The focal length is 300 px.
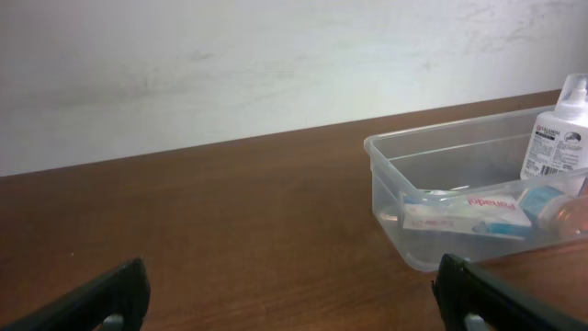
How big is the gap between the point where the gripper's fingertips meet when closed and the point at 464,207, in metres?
0.207

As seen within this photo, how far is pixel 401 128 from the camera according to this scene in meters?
0.599

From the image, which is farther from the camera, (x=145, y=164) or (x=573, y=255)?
(x=145, y=164)

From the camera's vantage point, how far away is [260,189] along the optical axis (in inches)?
17.90

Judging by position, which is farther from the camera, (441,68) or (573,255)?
(441,68)

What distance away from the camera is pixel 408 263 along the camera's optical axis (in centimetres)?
30.7

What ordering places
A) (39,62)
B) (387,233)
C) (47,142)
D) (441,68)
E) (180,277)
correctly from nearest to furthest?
1. (180,277)
2. (387,233)
3. (39,62)
4. (47,142)
5. (441,68)

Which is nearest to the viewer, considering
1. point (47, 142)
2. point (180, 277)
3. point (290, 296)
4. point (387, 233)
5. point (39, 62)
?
point (290, 296)

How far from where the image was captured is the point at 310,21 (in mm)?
547

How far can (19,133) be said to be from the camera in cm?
54.8

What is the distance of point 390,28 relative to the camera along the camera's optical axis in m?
0.577

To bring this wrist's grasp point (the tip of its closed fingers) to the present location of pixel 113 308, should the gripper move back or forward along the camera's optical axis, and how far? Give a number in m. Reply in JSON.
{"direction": "back", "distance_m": 0.018}

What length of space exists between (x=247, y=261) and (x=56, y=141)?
491 mm

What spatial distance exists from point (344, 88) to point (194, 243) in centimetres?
42.4

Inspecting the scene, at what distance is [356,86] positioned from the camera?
0.620m

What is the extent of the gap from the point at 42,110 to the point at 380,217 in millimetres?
612

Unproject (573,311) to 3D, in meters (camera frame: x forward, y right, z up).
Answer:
(0.251, 0.236, -0.123)

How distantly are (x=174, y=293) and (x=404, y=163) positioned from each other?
0.299 metres

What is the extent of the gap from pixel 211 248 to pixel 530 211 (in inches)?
13.03

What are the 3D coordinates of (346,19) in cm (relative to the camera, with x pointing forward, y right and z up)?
(55.6, 9.7, 27.4)

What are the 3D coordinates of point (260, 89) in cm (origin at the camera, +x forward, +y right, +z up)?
(58.8, -6.8, 15.1)

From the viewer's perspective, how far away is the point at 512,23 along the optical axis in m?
0.615

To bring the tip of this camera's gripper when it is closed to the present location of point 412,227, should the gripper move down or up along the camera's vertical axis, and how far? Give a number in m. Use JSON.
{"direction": "down", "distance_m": 0.023}

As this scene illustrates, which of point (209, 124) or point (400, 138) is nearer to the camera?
point (400, 138)

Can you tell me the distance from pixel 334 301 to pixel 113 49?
53.5 centimetres

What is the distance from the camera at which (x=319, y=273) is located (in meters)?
0.310

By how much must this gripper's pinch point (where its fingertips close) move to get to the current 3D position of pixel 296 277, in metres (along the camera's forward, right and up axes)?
(0.213, 0.002, -0.081)
